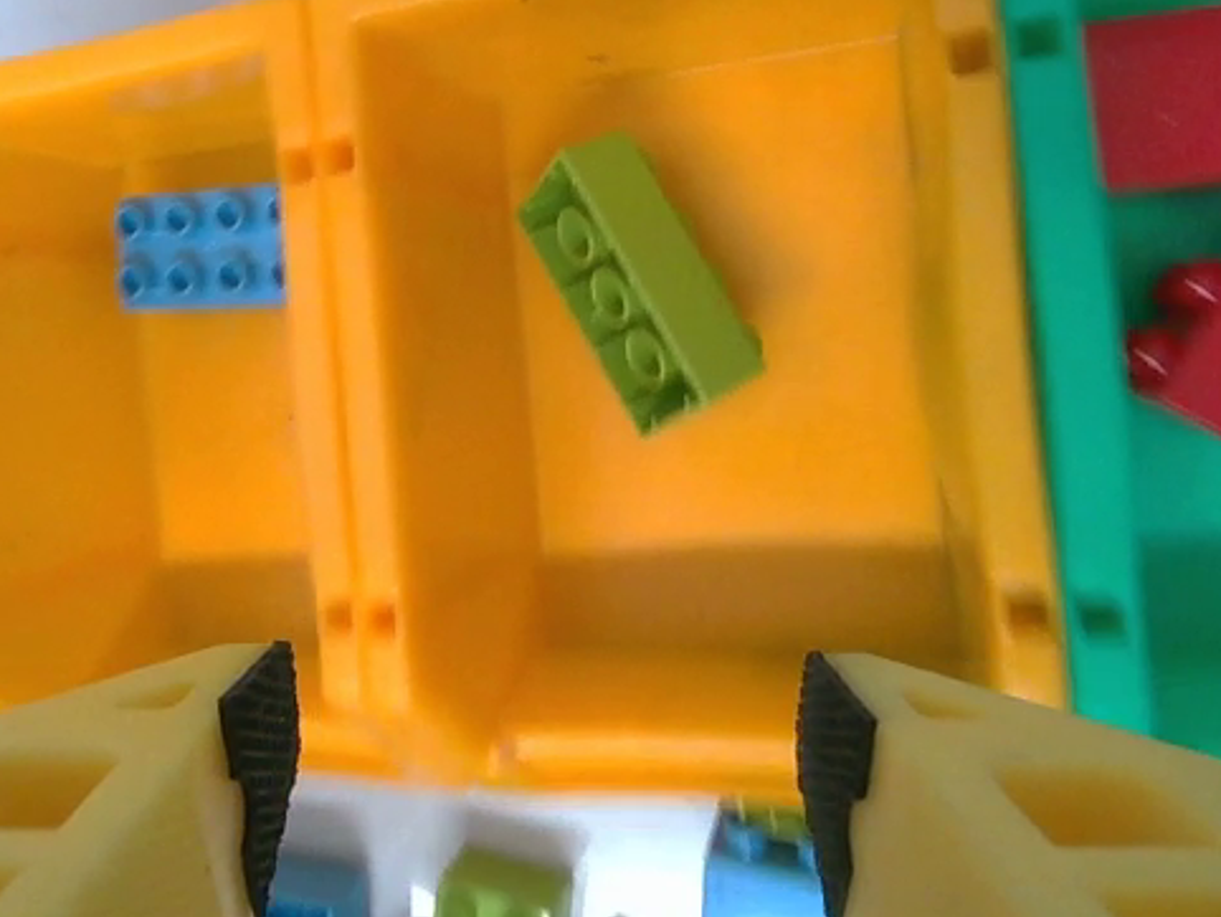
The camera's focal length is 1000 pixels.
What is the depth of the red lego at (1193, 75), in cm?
18.9
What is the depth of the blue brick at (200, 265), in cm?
27.2
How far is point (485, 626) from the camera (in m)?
0.22
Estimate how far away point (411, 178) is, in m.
0.21
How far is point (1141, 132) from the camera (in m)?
0.19
